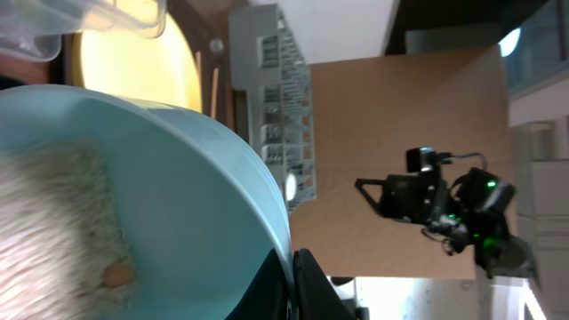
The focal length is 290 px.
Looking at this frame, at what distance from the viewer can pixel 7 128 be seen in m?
0.094

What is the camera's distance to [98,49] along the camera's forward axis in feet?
0.829

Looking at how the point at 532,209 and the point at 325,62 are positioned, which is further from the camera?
the point at 532,209

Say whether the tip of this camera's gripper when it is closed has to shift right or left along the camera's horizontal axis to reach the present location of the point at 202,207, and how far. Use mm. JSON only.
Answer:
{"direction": "left", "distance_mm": 38}

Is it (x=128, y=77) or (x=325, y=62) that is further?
(x=325, y=62)

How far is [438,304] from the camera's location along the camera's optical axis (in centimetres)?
317.8

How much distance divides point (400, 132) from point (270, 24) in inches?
26.56

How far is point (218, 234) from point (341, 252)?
3.345 ft

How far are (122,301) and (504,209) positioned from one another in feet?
1.745

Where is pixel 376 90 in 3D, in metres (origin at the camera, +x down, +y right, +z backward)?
(-0.259, 0.328, -1.055)

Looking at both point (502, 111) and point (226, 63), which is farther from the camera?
point (502, 111)

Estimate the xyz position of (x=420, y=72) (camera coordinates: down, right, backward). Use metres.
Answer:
(-0.317, 0.480, -1.028)

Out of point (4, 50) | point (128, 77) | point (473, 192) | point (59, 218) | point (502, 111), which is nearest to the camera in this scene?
point (59, 218)

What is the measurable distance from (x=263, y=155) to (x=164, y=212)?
42.9 centimetres

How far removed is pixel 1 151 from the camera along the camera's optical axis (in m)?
0.099

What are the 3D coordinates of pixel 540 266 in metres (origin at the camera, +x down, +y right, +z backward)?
(0.956, 2.307, -2.595)

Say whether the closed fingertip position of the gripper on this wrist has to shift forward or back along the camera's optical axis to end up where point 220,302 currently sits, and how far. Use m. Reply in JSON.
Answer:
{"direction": "forward", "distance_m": 0.041}

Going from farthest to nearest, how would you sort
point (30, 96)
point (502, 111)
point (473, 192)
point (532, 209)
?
1. point (532, 209)
2. point (502, 111)
3. point (473, 192)
4. point (30, 96)

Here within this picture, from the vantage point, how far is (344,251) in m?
1.076

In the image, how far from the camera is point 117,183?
13.3cm

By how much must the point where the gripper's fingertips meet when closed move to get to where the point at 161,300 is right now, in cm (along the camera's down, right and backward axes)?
(3.2, -5.8, -4.0)

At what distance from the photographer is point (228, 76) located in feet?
1.825

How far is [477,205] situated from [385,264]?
0.668 meters

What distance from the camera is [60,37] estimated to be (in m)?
0.220

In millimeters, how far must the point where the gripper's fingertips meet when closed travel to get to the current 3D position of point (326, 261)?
1062

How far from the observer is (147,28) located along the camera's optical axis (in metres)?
0.174

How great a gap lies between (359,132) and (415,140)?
0.199 meters
